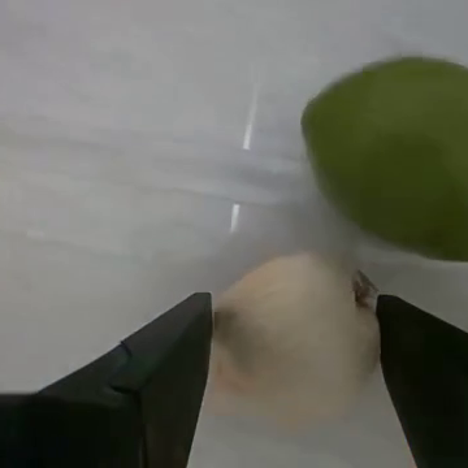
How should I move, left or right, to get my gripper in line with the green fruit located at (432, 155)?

The lateral correction needed for the green fruit located at (432, 155) is to the right.

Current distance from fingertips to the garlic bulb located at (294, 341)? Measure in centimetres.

From the end effector fingertips to the garlic bulb located at (294, 341) it is 0.8 cm.

